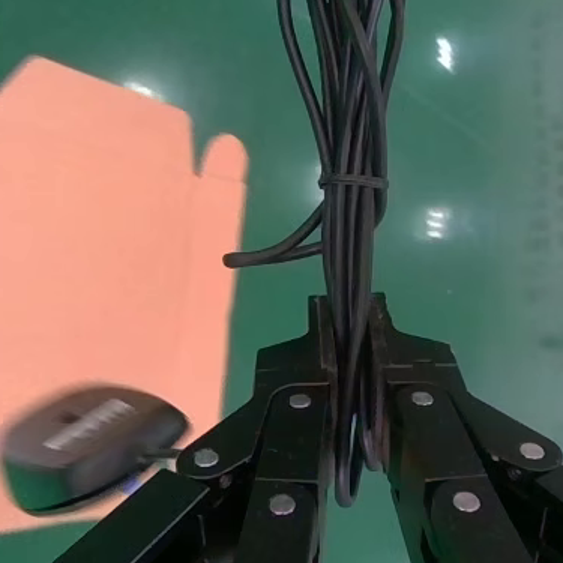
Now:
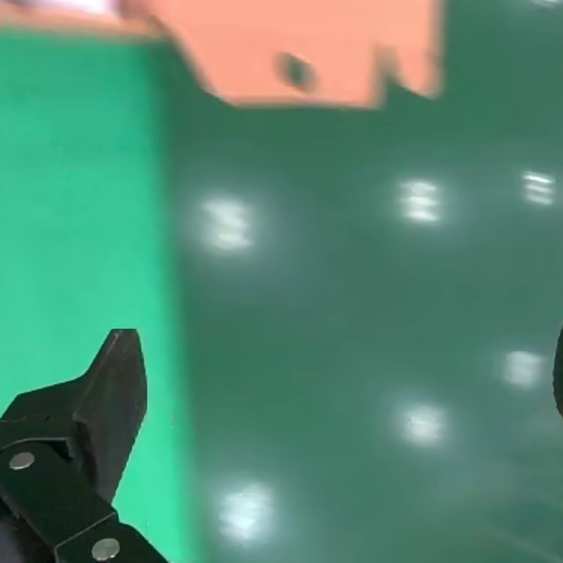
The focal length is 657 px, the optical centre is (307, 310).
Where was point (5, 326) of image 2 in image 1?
out of view
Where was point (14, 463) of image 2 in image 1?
on the gripper
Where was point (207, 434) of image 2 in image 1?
out of view
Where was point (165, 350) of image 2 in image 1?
out of view
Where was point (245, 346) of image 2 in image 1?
out of view
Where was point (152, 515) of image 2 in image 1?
out of view
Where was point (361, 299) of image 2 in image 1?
out of view
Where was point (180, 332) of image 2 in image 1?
out of view
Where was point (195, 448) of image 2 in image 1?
out of view
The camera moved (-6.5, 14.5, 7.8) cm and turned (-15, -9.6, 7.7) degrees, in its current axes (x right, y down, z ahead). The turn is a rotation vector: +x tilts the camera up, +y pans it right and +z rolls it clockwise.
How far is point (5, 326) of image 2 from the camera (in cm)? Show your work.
In image 1: out of view, so can't triangulate
Depth by eye: about 40.0 cm
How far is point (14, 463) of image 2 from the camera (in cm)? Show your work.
In image 1: it moves with the camera, so can't triangulate
Depth by eye: about 9.9 cm
